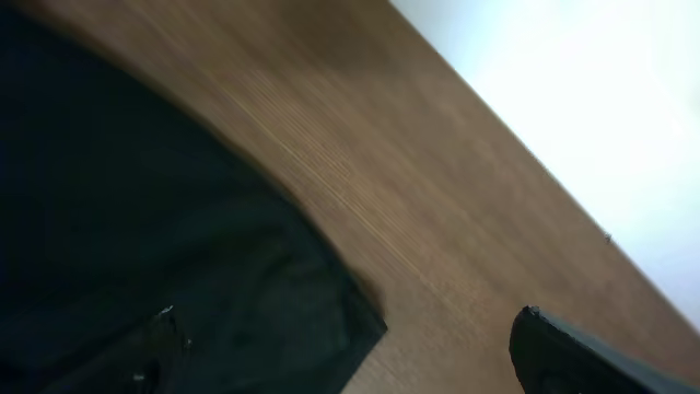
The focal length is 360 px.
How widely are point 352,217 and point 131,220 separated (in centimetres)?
14.1

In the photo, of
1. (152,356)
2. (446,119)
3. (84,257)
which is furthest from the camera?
(446,119)

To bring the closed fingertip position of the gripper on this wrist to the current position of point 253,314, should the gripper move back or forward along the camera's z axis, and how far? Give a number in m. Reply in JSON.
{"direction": "forward", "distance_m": 0.134}

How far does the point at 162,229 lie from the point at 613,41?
0.298 m

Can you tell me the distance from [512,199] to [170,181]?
259mm

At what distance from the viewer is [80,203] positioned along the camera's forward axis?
0.682 ft

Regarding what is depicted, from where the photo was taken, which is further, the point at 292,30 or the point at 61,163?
the point at 292,30

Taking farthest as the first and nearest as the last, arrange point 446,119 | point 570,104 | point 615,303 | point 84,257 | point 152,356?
point 615,303 > point 446,119 > point 570,104 > point 84,257 > point 152,356

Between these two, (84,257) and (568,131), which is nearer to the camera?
(84,257)

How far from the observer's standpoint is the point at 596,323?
0.303 meters

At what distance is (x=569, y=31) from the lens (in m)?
0.218

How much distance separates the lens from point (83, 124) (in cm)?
21.4

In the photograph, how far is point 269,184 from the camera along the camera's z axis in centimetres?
24.2

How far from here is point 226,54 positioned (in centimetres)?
24.4

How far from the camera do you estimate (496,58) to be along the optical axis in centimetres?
25.9

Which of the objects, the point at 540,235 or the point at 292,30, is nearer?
the point at 292,30

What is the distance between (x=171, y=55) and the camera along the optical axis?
23.4 centimetres

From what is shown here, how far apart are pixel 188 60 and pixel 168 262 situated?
13.3cm

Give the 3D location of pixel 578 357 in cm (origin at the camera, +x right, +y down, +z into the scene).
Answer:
(4.6, 3.2, 7.0)

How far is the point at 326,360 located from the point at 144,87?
0.215m

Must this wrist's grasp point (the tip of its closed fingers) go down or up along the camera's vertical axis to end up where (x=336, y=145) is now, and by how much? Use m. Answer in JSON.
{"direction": "up", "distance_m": 0.072}

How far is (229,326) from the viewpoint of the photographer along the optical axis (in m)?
0.224

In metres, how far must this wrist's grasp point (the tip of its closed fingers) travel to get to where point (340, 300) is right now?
0.155

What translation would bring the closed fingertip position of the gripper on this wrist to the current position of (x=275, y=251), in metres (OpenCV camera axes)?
(-0.048, 0.002, 0.142)

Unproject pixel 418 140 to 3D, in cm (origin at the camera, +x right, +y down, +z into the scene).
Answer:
(5.5, -4.3, 27.6)

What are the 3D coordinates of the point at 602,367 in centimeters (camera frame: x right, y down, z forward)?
(4.6, 3.1, 6.4)

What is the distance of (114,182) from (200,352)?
0.385 ft
